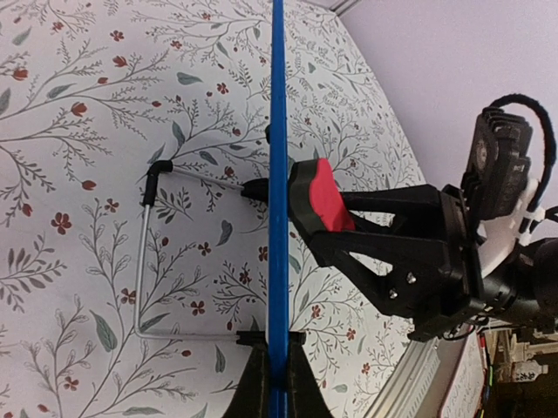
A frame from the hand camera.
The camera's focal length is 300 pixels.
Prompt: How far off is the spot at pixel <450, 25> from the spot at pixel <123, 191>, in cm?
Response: It comes to 76.1 centimetres.

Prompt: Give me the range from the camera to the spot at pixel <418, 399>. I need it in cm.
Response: 41.9 centimetres or so.

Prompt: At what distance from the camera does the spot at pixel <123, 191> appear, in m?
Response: About 0.230 metres from the camera.

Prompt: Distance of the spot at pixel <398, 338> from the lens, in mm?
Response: Looks like 420 millimetres.

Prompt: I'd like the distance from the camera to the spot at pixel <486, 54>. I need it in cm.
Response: The depth is 51.1 centimetres.

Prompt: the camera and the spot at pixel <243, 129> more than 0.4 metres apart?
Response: No

